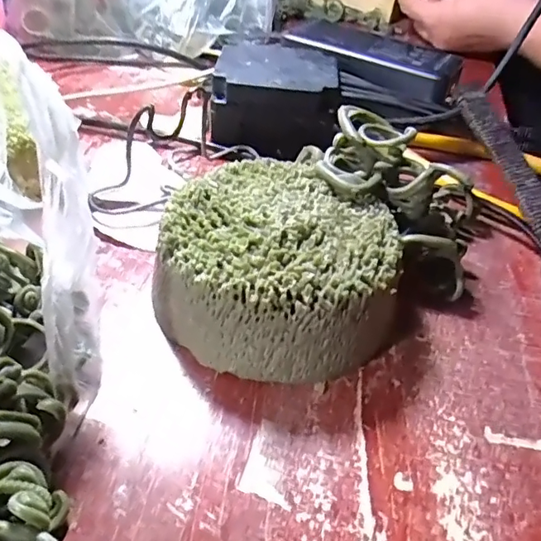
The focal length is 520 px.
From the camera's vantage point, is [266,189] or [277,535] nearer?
[277,535]

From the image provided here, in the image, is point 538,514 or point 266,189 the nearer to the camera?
point 538,514

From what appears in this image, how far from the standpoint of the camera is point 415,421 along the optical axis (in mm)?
201

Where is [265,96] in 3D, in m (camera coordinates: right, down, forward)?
(-0.003, -0.106, 0.318)

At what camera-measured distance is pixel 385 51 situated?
372mm

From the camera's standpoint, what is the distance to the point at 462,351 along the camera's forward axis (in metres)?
0.232

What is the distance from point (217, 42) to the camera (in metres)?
0.460

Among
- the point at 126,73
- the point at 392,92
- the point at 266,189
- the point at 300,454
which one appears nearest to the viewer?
the point at 300,454

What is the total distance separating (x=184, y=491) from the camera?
174mm

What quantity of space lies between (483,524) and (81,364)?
0.152 m

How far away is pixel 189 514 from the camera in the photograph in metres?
0.168

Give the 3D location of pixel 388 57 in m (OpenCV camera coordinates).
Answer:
(0.082, -0.149, 0.365)

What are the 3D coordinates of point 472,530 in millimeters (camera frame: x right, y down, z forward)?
(66, 85, 171)

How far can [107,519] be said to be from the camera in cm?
16.5

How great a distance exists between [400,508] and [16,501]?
4.63 inches

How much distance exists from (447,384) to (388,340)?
1.19 inches

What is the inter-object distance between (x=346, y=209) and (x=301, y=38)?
21.6cm

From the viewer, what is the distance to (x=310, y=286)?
0.631 feet

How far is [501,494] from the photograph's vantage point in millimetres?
182

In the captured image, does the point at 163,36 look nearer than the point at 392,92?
No

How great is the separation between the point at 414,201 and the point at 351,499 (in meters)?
0.136

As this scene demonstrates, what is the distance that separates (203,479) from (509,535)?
103 mm

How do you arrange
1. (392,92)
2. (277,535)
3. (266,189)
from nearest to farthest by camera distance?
1. (277,535)
2. (266,189)
3. (392,92)
